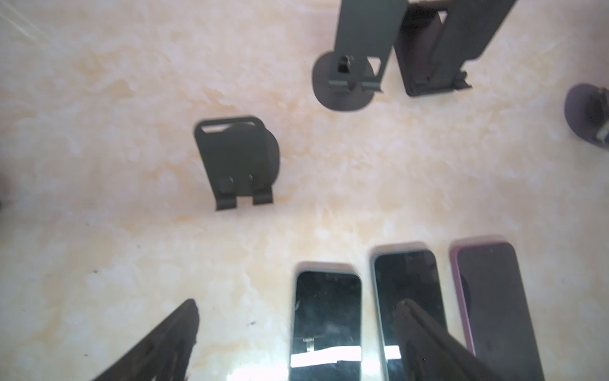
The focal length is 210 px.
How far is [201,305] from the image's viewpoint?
22.1 centimetres

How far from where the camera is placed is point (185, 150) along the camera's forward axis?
25.0cm

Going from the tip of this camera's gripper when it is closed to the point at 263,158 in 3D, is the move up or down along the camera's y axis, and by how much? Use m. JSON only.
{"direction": "up", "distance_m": 0.077}

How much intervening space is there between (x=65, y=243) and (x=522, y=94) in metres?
0.581

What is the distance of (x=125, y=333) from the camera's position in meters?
0.213

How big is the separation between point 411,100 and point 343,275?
224 mm

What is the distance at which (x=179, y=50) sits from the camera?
0.894 ft

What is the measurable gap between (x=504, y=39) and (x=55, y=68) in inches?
23.44

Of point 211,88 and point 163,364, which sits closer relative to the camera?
point 163,364

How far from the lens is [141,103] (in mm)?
257

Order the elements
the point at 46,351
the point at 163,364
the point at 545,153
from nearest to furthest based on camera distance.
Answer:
1. the point at 163,364
2. the point at 46,351
3. the point at 545,153

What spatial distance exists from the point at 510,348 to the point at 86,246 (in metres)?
0.458

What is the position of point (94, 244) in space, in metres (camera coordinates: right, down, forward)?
(-0.215, 0.054, 0.226)

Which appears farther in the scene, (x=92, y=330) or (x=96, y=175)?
(x=96, y=175)

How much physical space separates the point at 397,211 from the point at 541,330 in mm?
193

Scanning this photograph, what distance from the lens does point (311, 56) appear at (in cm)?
28.1

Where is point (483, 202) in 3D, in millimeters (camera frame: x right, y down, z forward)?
(227, 13, 258)

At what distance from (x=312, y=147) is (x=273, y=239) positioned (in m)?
0.111

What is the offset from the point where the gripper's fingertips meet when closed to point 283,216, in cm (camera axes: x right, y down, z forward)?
(-1.4, -2.4, 14.8)

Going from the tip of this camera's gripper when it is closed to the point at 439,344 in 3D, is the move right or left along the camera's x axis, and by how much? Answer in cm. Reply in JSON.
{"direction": "right", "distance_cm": 4.7}

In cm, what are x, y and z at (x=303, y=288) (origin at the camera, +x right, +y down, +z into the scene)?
(0.7, 9.5, 22.2)

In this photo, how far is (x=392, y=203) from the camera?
25.2cm

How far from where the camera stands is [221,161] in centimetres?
18.5

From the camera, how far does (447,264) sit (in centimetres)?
24.2

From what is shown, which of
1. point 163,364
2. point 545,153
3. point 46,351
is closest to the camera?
point 163,364

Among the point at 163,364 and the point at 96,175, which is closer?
the point at 163,364

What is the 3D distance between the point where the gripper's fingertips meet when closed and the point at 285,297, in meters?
0.145
